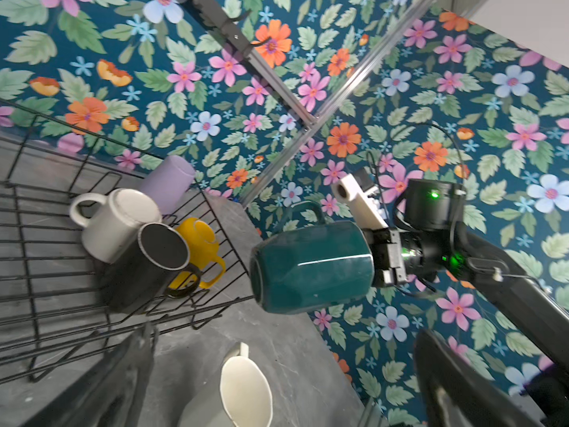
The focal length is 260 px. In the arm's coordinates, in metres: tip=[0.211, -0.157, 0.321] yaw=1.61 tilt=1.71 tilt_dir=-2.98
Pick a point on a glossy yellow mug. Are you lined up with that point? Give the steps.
Glossy yellow mug: at (195, 230)
Going straight down, the gripper lands: below the picture
Gap right in the picture ~ -0.035 m
Gap up in the picture ~ 0.338 m
Picture right, in the arm's axes = (cos(yaw), sin(yaw)) = (cos(1.61), sin(1.61)) = (-0.039, 0.999)
Picture up, in the arm's axes = (-sin(yaw), cos(yaw)) = (-0.999, -0.039)
Move = gap right * picture right + gap up * picture up = -0.035 * (-0.039, 0.999) + 0.338 * (-0.999, -0.039) = (-0.336, -0.048) m
Target = tip + move = (0.211, -0.157) + (-0.336, -0.048) = (-0.125, -0.205) m
Length of the move = sqrt((-0.336)**2 + (-0.048)**2) = 0.339 m
Lined up (within 0.02 m)? 0.339 >= 0.02, so no
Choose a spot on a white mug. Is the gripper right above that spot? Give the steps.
White mug: at (129, 208)
Going straight down, the gripper lands: below the picture
Gap right in the picture ~ -0.127 m
Gap up in the picture ~ 0.299 m
Picture right, in the arm's axes = (cos(yaw), sin(yaw)) = (cos(1.61), sin(1.61)) = (-0.039, 0.999)
Picture up, in the arm's axes = (-sin(yaw), cos(yaw)) = (-0.999, -0.039)
Move = gap right * picture right + gap up * picture up = -0.127 * (-0.039, 0.999) + 0.299 * (-0.999, -0.039) = (-0.294, -0.139) m
Target = tip + move = (0.211, -0.157) + (-0.294, -0.139) = (-0.083, -0.296) m
Length of the move = sqrt((-0.294)**2 + (-0.139)**2) = 0.325 m
Lined up (within 0.02 m)? 0.325 >= 0.02, so no
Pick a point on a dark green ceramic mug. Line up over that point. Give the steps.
Dark green ceramic mug: at (311, 266)
Going straight down, the gripper lands: below the picture
Gap right in the picture ~ 0.059 m
Gap up in the picture ~ 0.146 m
Picture right, in the arm's axes = (cos(yaw), sin(yaw)) = (cos(1.61), sin(1.61)) = (-0.039, 0.999)
Picture up, in the arm's axes = (-sin(yaw), cos(yaw)) = (-0.999, -0.039)
Move = gap right * picture right + gap up * picture up = 0.059 * (-0.039, 0.999) + 0.146 * (-0.999, -0.039) = (-0.148, 0.053) m
Target = tip + move = (0.211, -0.157) + (-0.148, 0.053) = (0.063, -0.104) m
Length of the move = sqrt((-0.148)**2 + 0.053**2) = 0.157 m
Lined up already (within 0.02 m)? 0.157 >= 0.02, so no
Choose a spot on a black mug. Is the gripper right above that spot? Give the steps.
Black mug: at (150, 263)
Going straight down, the gripper lands: below the picture
Gap right in the picture ~ -0.054 m
Gap up in the picture ~ 0.227 m
Picture right, in the arm's axes = (cos(yaw), sin(yaw)) = (cos(1.61), sin(1.61)) = (-0.039, 0.999)
Picture up, in the arm's axes = (-sin(yaw), cos(yaw)) = (-0.999, -0.039)
Move = gap right * picture right + gap up * picture up = -0.054 * (-0.039, 0.999) + 0.227 * (-0.999, -0.039) = (-0.225, -0.063) m
Target = tip + move = (0.211, -0.157) + (-0.225, -0.063) = (-0.014, -0.220) m
Length of the move = sqrt((-0.225)**2 + (-0.063)**2) = 0.234 m
Lined up (within 0.02 m)? 0.234 >= 0.02, so no
